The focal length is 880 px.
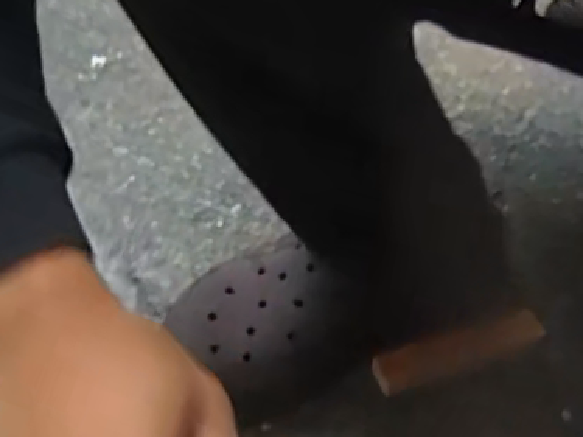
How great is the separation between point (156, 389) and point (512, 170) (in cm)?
52.3

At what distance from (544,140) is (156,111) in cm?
36.0

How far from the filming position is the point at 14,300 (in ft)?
1.17

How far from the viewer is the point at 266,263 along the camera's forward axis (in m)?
0.65

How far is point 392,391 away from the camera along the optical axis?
0.61m

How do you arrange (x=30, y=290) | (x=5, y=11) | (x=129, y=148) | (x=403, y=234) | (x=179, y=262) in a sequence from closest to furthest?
1. (x=30, y=290)
2. (x=5, y=11)
3. (x=403, y=234)
4. (x=179, y=262)
5. (x=129, y=148)

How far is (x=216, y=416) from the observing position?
0.36 metres

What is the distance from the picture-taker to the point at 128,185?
754 millimetres

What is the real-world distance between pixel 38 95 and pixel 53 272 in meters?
0.10

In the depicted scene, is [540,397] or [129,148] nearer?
[540,397]

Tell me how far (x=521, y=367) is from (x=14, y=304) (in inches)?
15.61

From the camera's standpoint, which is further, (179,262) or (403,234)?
(179,262)

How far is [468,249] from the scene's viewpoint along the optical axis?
2.119 ft

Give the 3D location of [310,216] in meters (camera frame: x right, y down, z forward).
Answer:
(0.011, -0.001, 0.557)

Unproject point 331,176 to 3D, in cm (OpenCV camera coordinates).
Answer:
(2.5, -2.6, 54.9)

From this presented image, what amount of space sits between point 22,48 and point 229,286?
263 mm

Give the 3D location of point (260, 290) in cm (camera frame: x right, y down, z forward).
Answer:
(-2.2, 5.0, 62.7)

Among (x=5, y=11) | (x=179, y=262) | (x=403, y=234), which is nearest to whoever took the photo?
(x=5, y=11)

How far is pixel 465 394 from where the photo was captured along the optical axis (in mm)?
628

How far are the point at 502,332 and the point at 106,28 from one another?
51.4cm

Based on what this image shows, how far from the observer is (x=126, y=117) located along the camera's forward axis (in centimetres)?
81.2

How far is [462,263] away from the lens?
2.129 feet

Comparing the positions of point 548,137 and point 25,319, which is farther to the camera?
point 548,137
